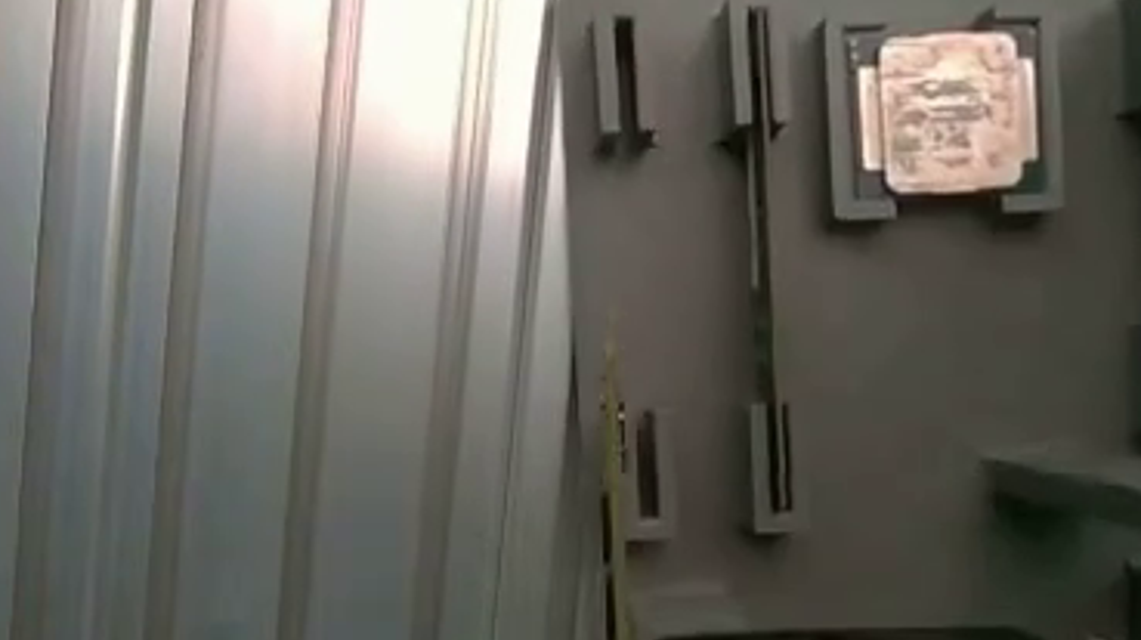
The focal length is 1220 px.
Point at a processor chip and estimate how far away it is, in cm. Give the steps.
Pixel: (953, 112)
Endpoints: (864, 118), (1034, 108)
Span in the image = √((1034 − 864)² + (118 − 108)²) = 170 px
Physical span ≈ 4.7 cm
Depth = focal length × physical span ÷ span in the image = 1220 × 4.7 ÷ 170 = 33.7 cm
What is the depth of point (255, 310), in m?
0.354
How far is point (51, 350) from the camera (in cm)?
35.4
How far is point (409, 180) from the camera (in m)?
0.354
